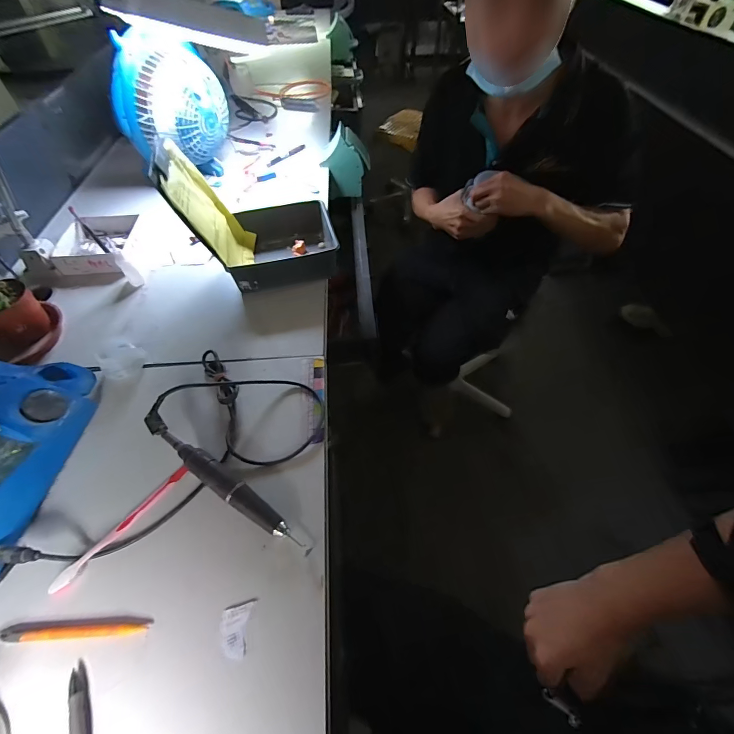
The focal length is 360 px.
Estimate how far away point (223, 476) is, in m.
0.381
